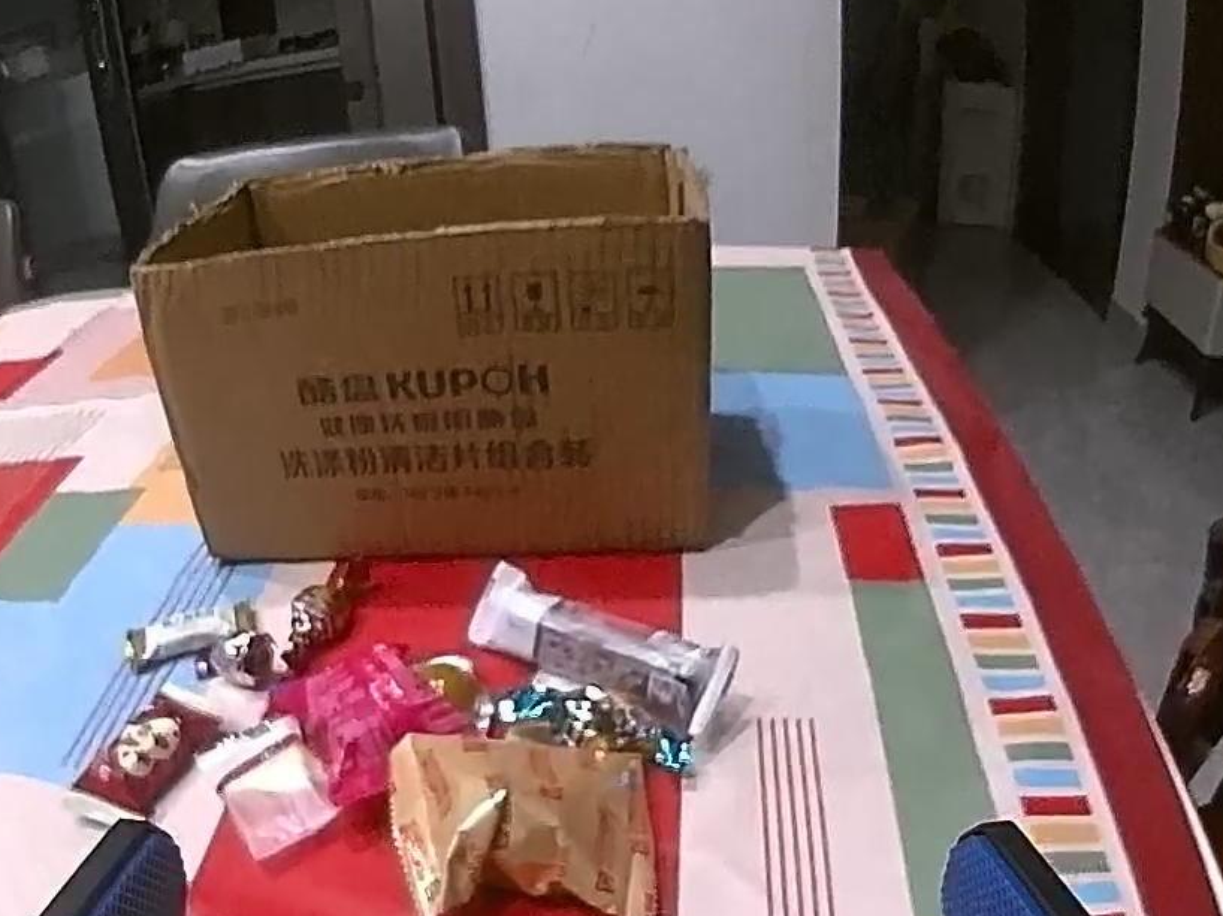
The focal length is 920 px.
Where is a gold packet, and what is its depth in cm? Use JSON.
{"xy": [538, 819], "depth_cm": 24.7}
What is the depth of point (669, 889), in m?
0.264
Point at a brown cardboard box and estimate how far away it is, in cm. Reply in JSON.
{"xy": [464, 354], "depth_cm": 34.7}
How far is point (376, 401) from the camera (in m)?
0.360
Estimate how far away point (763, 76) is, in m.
1.336
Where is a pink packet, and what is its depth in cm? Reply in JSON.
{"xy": [356, 706], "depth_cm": 29.8}
